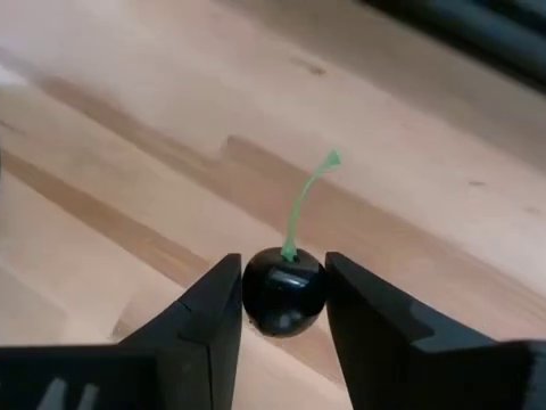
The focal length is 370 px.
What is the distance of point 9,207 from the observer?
17.3 centimetres

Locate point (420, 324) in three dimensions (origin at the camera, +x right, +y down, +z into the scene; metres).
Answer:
(0.026, 0.021, 0.066)

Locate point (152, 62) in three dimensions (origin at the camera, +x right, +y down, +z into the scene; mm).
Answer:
(-53, -63, 160)

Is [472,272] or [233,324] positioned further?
[472,272]

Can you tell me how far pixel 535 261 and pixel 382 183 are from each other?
6.8 cm

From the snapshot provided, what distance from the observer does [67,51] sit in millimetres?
164

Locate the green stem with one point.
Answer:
(290, 246)

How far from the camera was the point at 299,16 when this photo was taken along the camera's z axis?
153 millimetres

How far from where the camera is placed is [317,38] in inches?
6.05

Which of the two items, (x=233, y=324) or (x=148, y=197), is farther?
(x=148, y=197)

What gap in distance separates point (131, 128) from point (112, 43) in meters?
0.039

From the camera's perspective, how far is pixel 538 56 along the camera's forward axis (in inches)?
5.24

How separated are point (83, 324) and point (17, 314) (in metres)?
0.036

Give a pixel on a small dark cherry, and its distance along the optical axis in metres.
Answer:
(282,293), 0.093 metres

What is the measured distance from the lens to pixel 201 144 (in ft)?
0.528

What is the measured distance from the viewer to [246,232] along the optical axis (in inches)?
6.39

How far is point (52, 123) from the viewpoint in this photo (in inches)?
6.59

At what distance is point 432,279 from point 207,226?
0.099 meters
